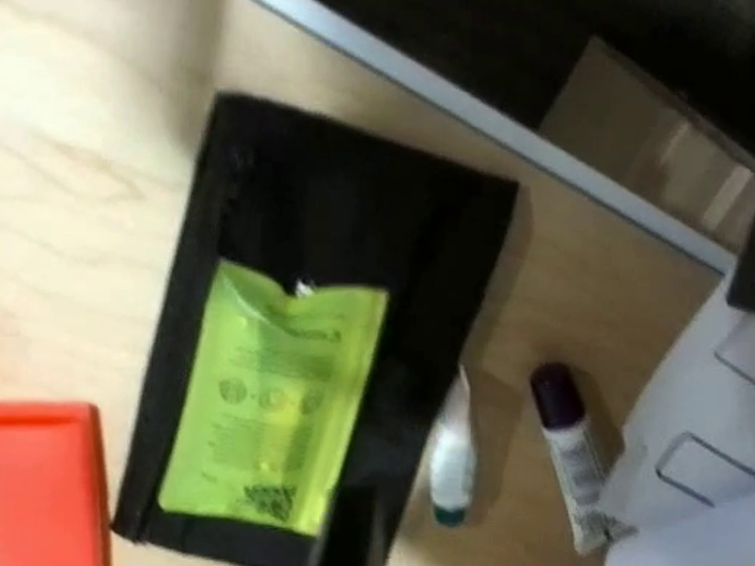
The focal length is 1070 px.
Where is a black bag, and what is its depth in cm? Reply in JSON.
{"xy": [370, 202], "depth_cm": 35.1}
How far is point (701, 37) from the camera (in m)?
1.046
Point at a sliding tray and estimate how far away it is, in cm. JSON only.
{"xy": [48, 171], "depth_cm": 34.8}
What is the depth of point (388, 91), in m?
0.350
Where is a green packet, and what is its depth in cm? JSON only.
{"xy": [274, 398], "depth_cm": 37.2}
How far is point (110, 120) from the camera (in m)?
0.344
